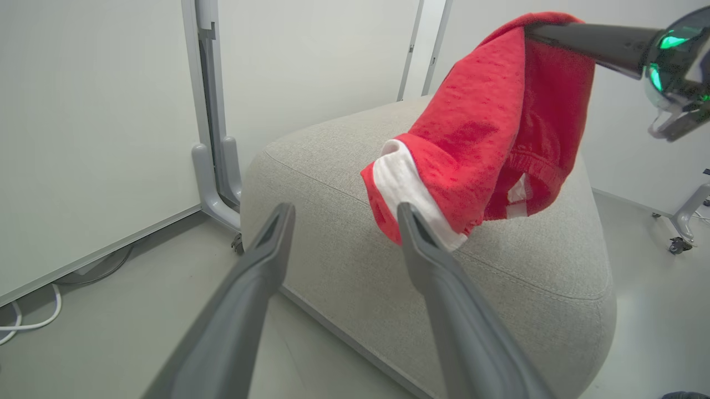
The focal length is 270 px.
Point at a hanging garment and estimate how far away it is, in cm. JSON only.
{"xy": [476, 127], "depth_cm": 17.2}
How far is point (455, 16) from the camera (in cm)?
124.8
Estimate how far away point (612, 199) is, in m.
1.171
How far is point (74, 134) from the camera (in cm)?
43.2
